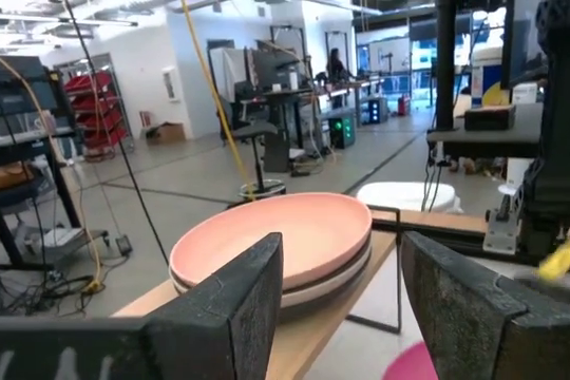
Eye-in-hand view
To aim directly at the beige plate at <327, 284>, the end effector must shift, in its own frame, down.
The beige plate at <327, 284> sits 174 millimetres from the gripper's fingertips.
